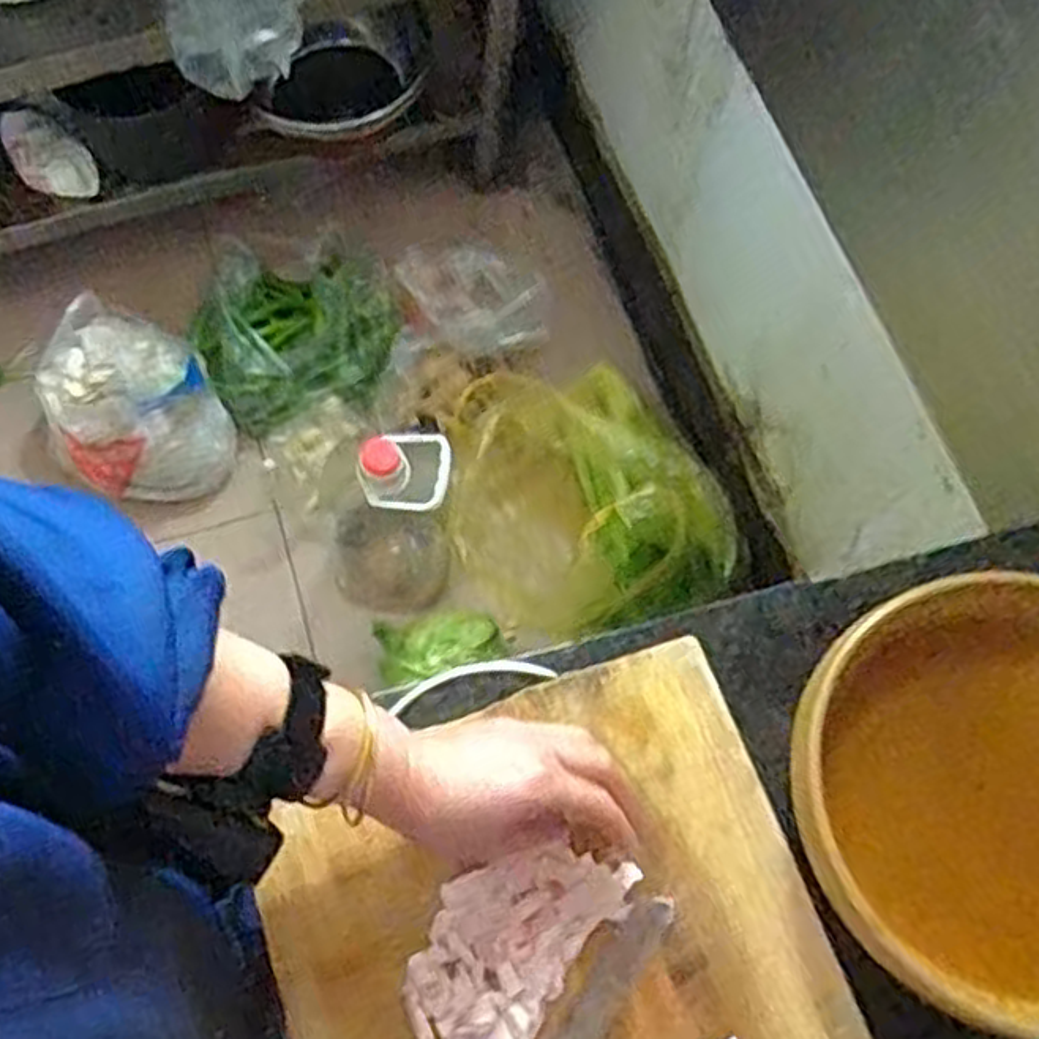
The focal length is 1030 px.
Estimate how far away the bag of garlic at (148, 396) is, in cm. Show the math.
Edge pixels: (112, 305), (112, 499)
Actual size ≈ 27.0 cm
Apparent size = 499 − 305 = 194 px
Distance from the camera = focal length × actual size / apparent size = 1030 × 27.0 / 194 = 143.4 cm
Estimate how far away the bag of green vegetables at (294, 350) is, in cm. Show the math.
Edge pixels: (189, 330), (400, 329)
Actual size ≈ 31.2 cm
Apparent size = √((400 − 189)² + (330 − 329)²) = 211 px
Distance from the camera = focal length × actual size / apparent size = 1030 × 31.2 / 211 = 152.3 cm
